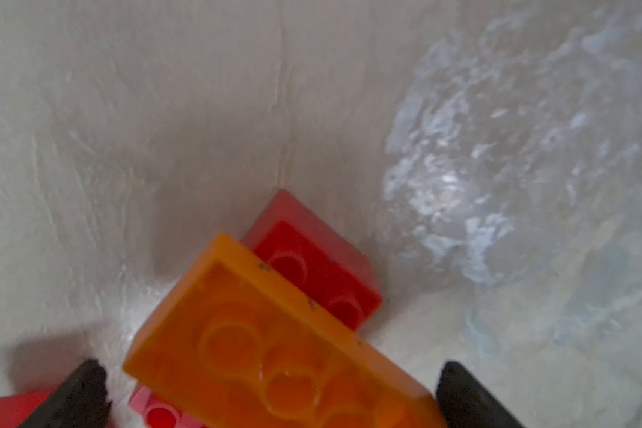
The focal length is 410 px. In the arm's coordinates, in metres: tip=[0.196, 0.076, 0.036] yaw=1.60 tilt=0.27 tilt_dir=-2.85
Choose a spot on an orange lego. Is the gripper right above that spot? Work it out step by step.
Orange lego: pixel (239, 349)
Going straight down, the gripper lands at: (266, 394)
Error right in the picture ~ -0.004 m
Error up in the picture ~ 0.019 m
Picture right, in the arm's axes = (cos(yaw), sin(yaw)) = (cos(1.60), sin(1.60)) = (-0.029, 1.000)
Picture up, in the arm's axes = (-sin(yaw), cos(yaw)) = (-1.000, -0.029)
Move = error right * picture right + error up * picture up = -0.004 * (-0.029, 1.000) + 0.019 * (-1.000, -0.029) = (-0.019, -0.005) m
Goal = tip + move = (0.196, 0.076) + (-0.019, -0.005) = (0.177, 0.071) m
Length of the move = sqrt((-0.019)**2 + (-0.005)**2) = 0.01965 m
Lined up (within 0.02 m)? 0.01965 < 0.02, so yes
